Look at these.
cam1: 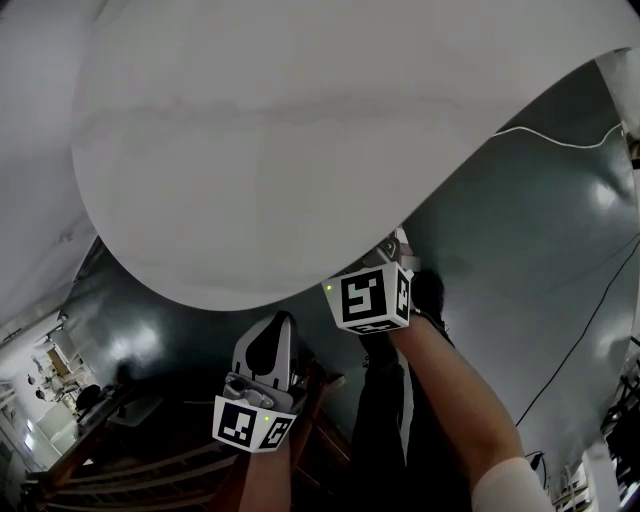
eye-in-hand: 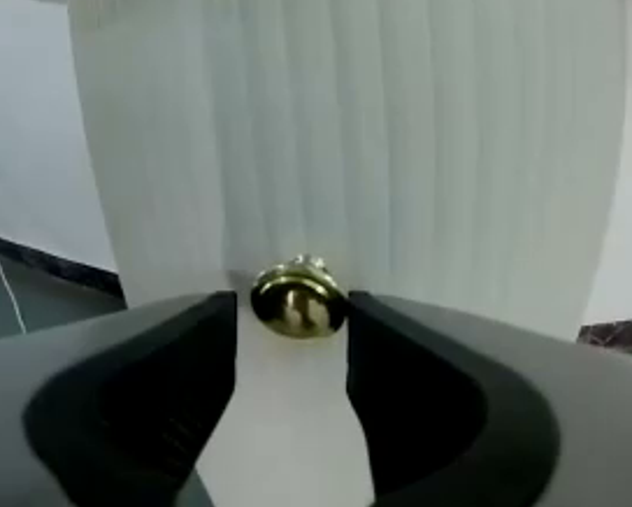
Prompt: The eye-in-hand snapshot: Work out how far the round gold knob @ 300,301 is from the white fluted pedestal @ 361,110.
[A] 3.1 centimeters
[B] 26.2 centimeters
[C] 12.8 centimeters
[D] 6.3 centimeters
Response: D

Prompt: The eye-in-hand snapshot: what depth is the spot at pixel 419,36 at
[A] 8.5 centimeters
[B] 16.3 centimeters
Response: A

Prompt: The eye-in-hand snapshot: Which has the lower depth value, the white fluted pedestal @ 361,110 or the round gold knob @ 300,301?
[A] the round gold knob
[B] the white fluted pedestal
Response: B

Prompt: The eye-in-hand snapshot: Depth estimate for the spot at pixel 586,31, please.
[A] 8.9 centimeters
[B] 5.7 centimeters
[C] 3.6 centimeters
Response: A

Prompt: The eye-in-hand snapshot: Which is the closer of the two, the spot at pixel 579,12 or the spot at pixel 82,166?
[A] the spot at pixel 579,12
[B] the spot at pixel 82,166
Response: A

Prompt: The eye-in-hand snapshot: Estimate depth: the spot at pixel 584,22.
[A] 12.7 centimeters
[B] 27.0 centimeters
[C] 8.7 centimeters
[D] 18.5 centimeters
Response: C

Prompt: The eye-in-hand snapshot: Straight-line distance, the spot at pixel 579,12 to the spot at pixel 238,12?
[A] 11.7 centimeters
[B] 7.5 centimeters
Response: A

